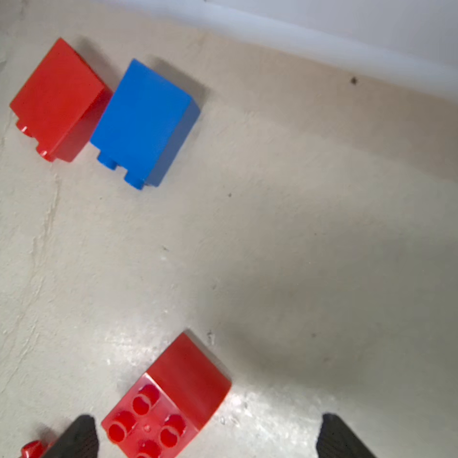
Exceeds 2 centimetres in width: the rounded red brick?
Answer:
yep
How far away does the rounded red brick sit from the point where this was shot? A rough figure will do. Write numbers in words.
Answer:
fourteen centimetres
